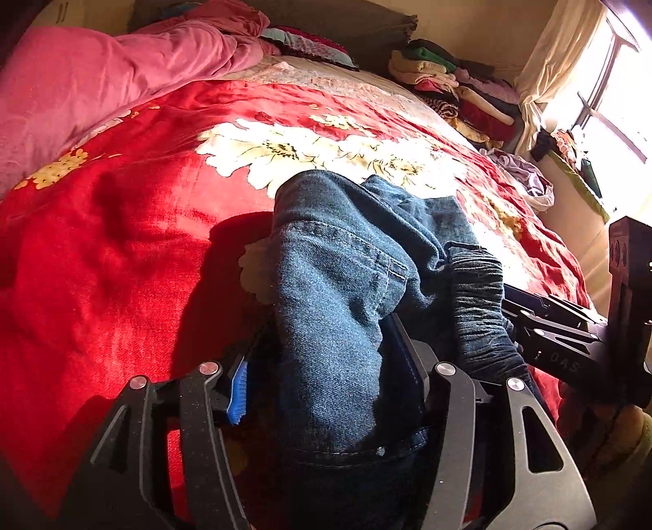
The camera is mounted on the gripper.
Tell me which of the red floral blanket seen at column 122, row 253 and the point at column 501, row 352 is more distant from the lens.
The red floral blanket seen at column 122, row 253.
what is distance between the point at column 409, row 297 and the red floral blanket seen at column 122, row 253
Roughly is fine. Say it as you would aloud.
Sixteen centimetres.
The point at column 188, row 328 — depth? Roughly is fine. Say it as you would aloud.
Eleven centimetres.
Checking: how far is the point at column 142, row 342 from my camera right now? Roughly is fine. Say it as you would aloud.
Nine centimetres.
